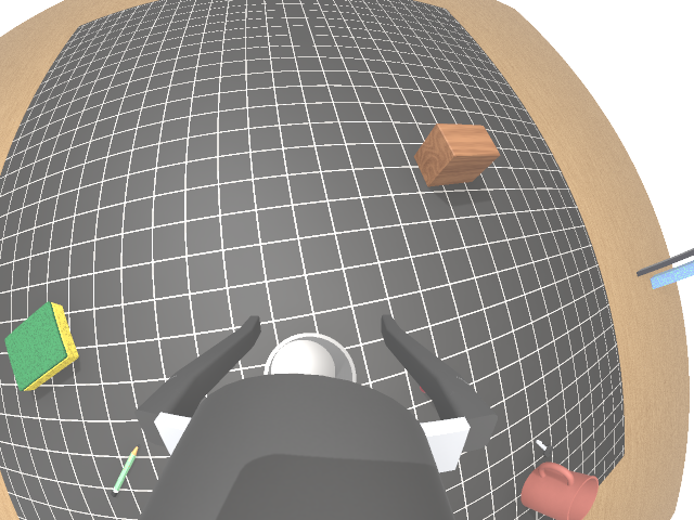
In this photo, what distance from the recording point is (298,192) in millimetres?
358

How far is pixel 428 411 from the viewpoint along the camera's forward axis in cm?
31.0

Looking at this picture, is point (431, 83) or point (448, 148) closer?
point (448, 148)

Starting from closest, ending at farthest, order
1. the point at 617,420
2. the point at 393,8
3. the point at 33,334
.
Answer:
1. the point at 33,334
2. the point at 617,420
3. the point at 393,8

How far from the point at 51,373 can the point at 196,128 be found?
0.38 metres

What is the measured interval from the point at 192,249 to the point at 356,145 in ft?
0.86

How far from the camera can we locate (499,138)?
491 millimetres

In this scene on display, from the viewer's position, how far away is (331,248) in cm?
34.5

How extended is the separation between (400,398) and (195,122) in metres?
0.46

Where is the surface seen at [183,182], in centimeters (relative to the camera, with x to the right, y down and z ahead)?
(-20.9, -9.9, 32.9)

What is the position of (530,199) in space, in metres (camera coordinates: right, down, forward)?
(0.336, -0.110, 0.458)

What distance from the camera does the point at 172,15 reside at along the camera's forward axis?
1.430ft

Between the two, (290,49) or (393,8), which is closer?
(290,49)

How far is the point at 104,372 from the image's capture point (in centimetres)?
23.9

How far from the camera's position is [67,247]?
0.869ft

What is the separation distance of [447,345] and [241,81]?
0.50m

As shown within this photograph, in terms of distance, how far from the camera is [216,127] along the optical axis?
36.3cm
